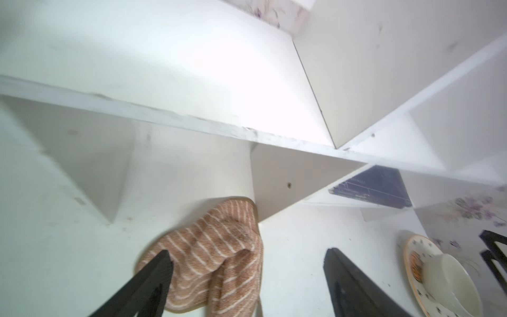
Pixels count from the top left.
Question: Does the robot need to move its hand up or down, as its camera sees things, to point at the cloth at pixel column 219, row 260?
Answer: down

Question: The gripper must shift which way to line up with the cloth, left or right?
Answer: left

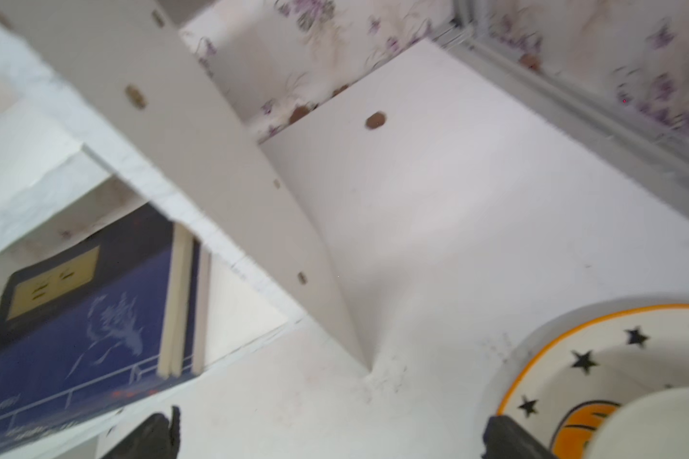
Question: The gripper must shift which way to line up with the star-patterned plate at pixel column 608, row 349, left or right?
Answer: right

